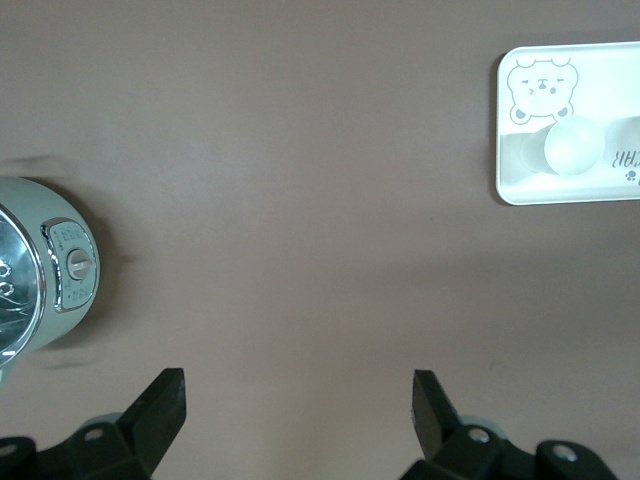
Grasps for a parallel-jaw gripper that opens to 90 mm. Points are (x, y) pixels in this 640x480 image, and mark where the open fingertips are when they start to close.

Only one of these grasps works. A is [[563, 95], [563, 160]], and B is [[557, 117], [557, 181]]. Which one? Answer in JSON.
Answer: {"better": "B", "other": "finger_hits_object"}

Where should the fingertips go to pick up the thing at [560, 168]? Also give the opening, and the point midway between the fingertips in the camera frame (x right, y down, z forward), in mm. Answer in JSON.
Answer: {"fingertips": [[557, 116], [562, 181]], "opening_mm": 90, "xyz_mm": [327, -131, 531]}

